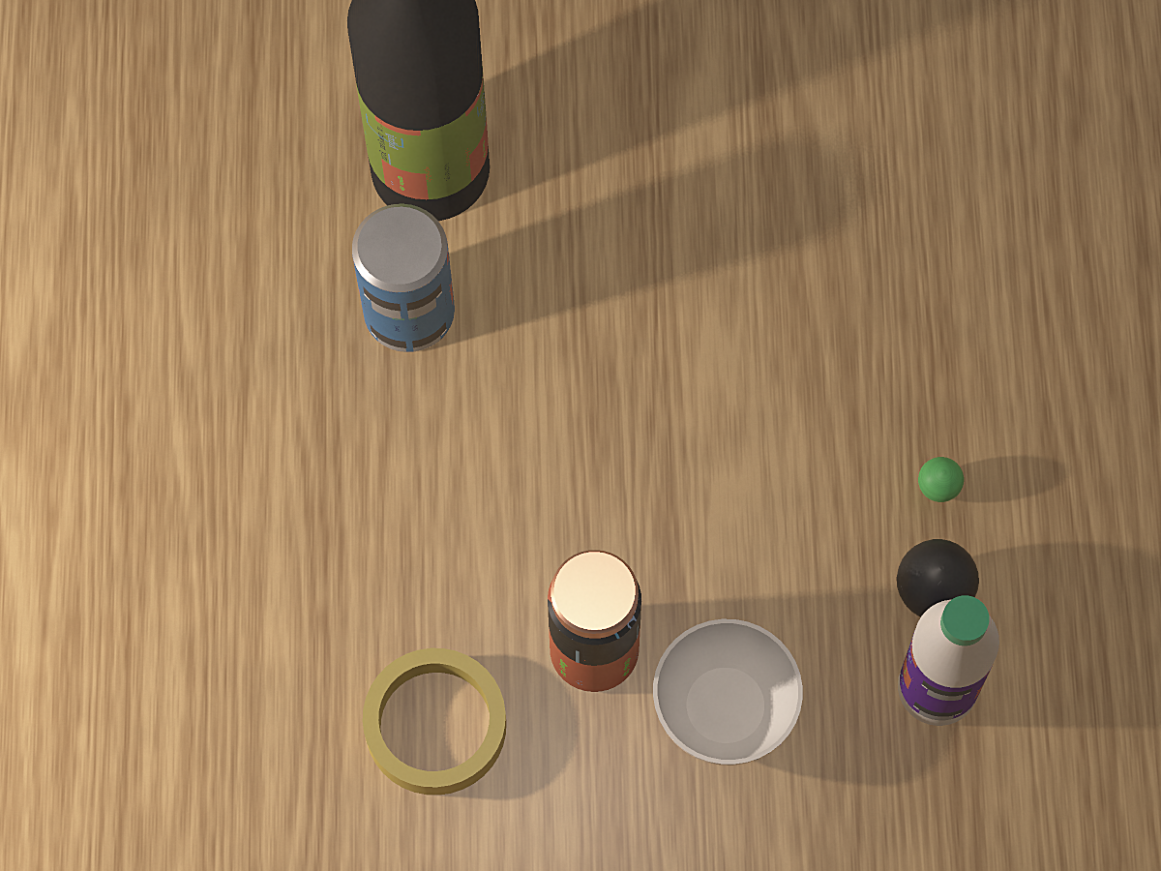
> The can at column 403, row 277 — depth?
About 2.10 metres
> The bottle at column 948, row 661 — depth?
About 1.99 metres
> The jar at column 594, row 620 — depth?
About 1.99 metres
> The ball at column 936, row 575 — depth?
About 2.09 metres
> The point at column 945, row 587 — depth?
About 2.09 metres
> The point at column 913, row 705 — depth?
About 2.10 metres
> Work out how far the point at column 988, row 671 is from the camera's viewpoint.
About 2.02 metres
> camera to the point at column 633, row 170 distance pls
About 2.26 metres
